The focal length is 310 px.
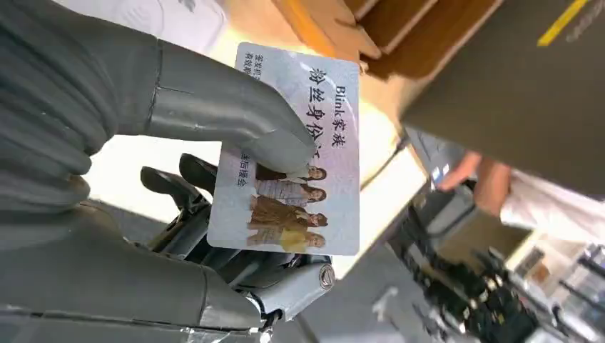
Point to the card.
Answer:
(337, 171)

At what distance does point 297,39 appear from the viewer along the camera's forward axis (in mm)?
337

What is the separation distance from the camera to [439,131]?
1.364 ft
